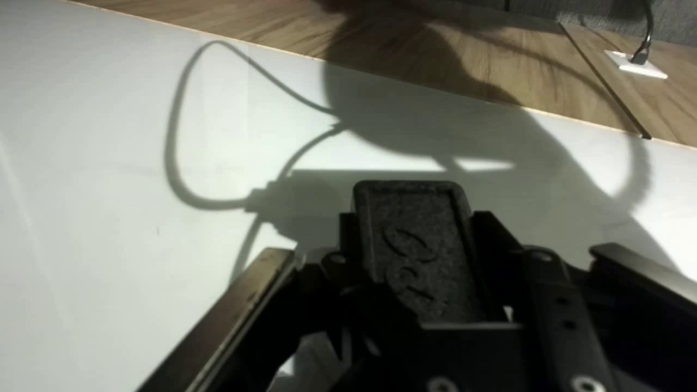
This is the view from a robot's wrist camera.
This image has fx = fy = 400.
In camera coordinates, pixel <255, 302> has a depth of 100 millimeters.
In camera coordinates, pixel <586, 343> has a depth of 83 millimeters.
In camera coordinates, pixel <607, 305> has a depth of 113 millimeters.
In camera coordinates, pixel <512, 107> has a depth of 517 millimeters.
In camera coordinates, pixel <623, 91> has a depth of 645 millimeters.
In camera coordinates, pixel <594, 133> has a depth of 483 millimeters.
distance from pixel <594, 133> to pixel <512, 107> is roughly 100 millimeters
